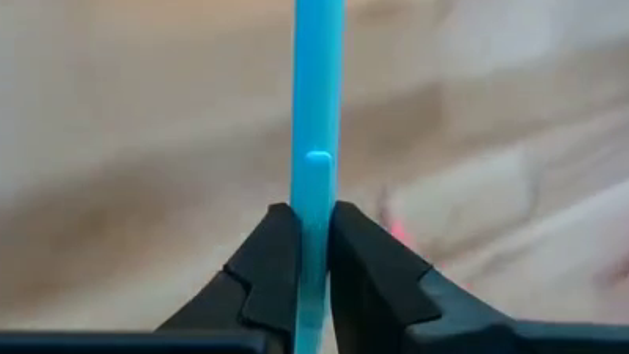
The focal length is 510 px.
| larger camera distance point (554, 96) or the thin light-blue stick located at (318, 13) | point (554, 96) |
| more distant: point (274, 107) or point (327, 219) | point (274, 107) |
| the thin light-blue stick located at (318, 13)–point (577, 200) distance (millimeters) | 278 |
